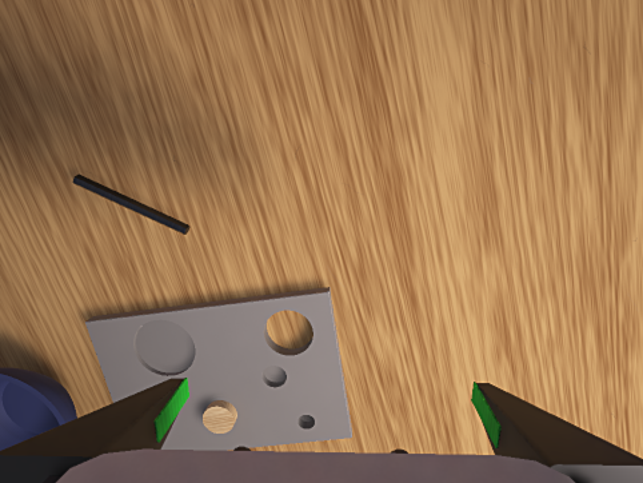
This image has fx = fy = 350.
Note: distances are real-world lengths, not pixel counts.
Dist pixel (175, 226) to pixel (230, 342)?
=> about 89 millimetres
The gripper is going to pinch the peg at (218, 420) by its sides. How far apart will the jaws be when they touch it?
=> about 24 millimetres
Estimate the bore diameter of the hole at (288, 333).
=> about 35 millimetres
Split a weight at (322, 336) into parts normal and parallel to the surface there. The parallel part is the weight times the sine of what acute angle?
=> about 0 degrees
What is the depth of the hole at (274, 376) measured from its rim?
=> about 6 millimetres
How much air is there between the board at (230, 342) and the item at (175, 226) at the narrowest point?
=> about 51 millimetres
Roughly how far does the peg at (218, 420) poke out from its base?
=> about 7 millimetres
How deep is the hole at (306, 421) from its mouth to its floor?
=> about 8 millimetres
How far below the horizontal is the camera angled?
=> about 77 degrees
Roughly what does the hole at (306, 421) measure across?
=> about 13 millimetres
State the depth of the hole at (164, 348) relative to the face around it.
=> about 4 millimetres
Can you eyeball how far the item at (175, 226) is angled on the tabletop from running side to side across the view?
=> about 25 degrees
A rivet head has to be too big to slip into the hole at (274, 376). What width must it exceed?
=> about 18 millimetres
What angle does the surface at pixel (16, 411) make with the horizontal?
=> about 0 degrees
